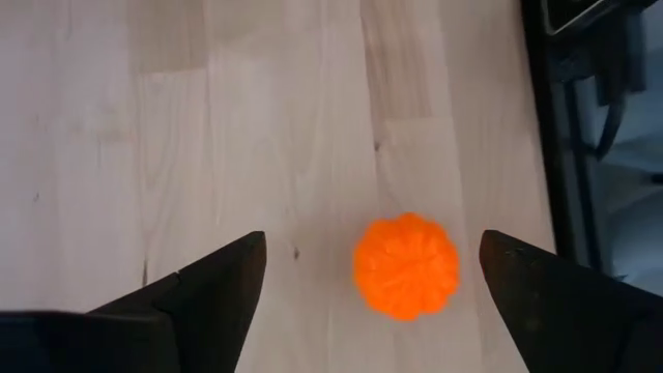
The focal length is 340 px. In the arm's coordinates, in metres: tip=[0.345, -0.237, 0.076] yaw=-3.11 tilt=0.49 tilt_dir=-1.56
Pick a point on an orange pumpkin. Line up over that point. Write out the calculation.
Orange pumpkin: at (405, 265)
Spot straight below the gripper: (354, 244)
Error right in the picture ~ 0.022 m
Error up in the picture ~ -0.009 m
Picture right, in the arm's axes = (cos(yaw), sin(yaw)) = (cos(-3.11), sin(-3.11)) = (-1.000, -0.032)
Picture up, in the arm's axes = (-sin(yaw), cos(yaw)) = (0.032, -1.000)
Move = error right * picture right + error up * picture up = 0.022 * (-1.000, -0.032) + (-0.009) * (0.032, -1.000) = (-0.022, 0.008) m
Goal = tip + move = (0.345, -0.237) + (-0.022, 0.008) = (0.323, -0.229) m
Distance to move = sqrt((-0.022)**2 + 0.008**2) = 0.023 m
Lined up to begin with (within 0.02 m)? 0.023 >= 0.02, so no
